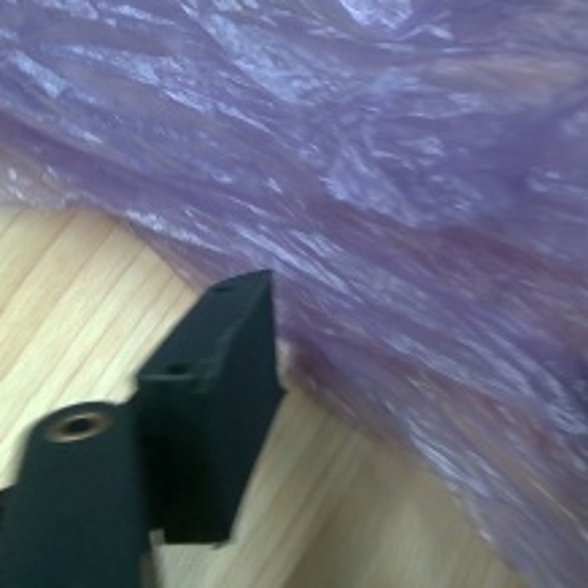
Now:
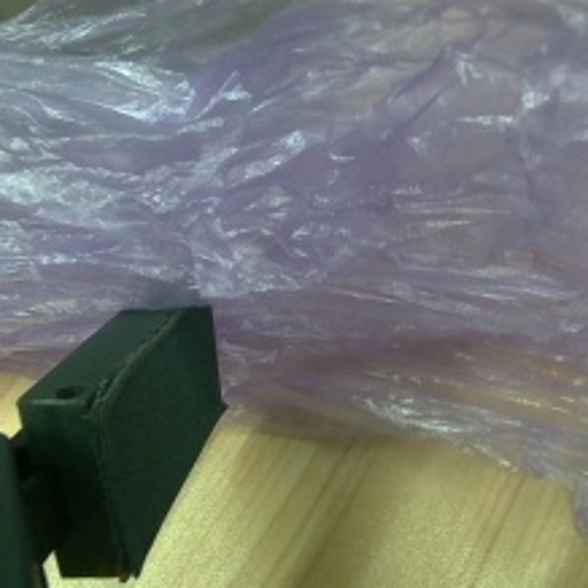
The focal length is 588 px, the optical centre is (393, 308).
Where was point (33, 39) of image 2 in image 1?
out of view
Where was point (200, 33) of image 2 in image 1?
out of view
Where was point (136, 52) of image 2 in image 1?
out of view
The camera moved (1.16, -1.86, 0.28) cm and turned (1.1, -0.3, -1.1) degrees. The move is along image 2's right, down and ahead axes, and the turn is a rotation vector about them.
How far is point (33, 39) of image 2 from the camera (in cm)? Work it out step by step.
Match in image 1: out of view, so can't triangulate
Depth by eye ≈ 14.3 cm
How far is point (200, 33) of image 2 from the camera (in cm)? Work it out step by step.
Match in image 1: out of view, so can't triangulate
Depth by eye ≈ 14.9 cm
